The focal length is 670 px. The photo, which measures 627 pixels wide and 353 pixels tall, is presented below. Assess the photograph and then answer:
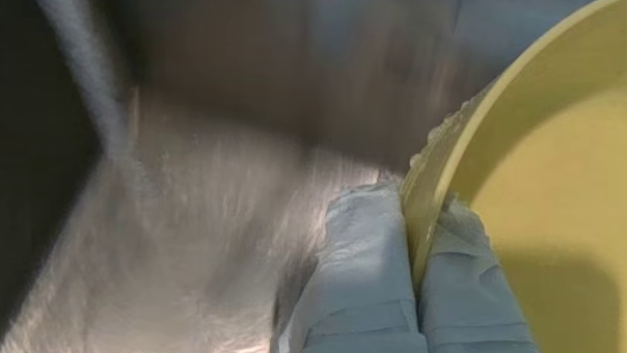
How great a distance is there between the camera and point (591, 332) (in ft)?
0.57

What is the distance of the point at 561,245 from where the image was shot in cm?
17.1

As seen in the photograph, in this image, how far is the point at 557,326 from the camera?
0.17 metres

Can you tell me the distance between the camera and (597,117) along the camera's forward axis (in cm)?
17.0

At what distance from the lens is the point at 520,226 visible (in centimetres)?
16.8

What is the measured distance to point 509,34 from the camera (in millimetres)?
381
